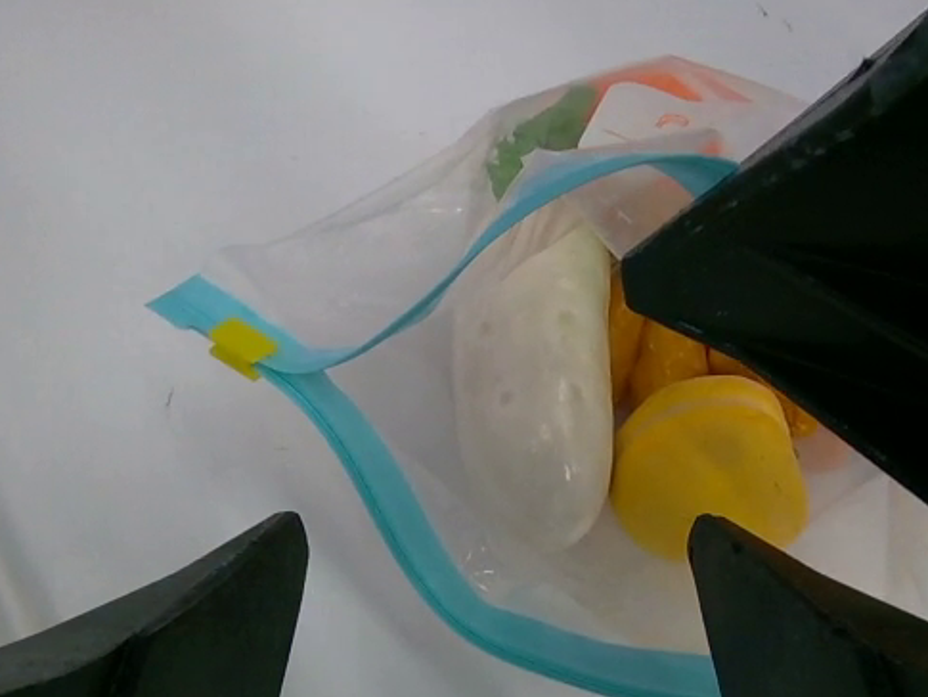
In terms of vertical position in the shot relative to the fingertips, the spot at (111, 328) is further up.
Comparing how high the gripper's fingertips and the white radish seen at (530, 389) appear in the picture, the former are lower.
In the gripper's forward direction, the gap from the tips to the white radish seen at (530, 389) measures 2.7 inches.
